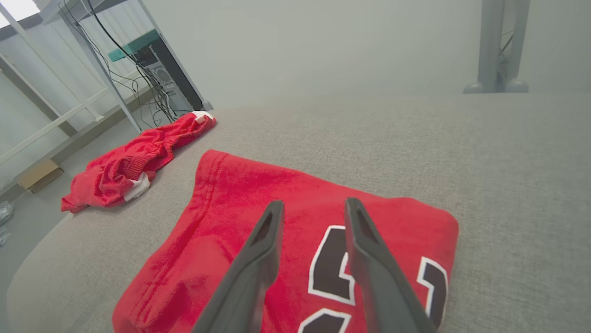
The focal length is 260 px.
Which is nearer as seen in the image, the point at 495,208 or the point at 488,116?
the point at 495,208

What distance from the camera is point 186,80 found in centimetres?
124.7

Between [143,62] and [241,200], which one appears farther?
[143,62]

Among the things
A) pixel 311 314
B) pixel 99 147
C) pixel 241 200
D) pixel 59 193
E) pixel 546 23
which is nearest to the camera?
pixel 311 314

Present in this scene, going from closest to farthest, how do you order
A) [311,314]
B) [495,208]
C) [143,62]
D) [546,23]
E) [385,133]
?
1. [311,314]
2. [495,208]
3. [385,133]
4. [546,23]
5. [143,62]

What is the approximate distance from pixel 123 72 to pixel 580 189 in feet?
5.904

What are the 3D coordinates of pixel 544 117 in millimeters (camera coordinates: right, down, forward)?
(238, -47, 226)

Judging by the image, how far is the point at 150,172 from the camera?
394mm

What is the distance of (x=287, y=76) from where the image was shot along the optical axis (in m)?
0.721

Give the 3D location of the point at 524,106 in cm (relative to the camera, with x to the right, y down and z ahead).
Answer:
(23.9, -6.3, 24.9)

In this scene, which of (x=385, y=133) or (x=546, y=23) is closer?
(x=385, y=133)

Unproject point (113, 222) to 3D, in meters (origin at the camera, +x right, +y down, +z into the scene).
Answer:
(-0.244, 0.075, 0.355)

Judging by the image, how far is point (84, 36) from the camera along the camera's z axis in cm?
116.4

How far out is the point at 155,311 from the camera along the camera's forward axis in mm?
164

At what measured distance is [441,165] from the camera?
0.220 meters

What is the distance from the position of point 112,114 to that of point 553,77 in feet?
6.922

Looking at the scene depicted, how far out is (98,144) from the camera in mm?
1653

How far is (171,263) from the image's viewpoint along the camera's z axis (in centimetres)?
20.5

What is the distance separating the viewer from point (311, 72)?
678 millimetres

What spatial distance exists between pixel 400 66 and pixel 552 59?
0.264 metres

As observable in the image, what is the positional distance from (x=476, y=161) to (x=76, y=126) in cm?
216.7

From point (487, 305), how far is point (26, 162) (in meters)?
2.222

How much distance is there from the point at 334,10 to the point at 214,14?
1.095 ft
